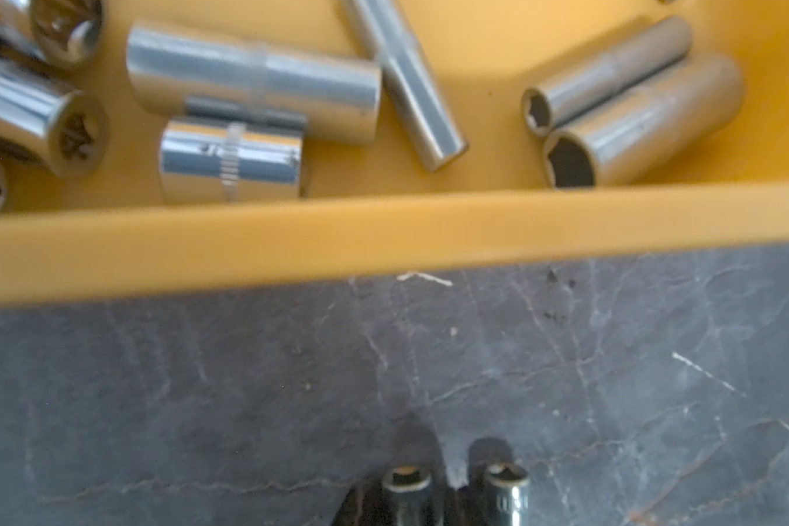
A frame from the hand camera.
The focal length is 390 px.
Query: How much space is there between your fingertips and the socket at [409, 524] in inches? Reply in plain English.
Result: Close to 0.2 inches.
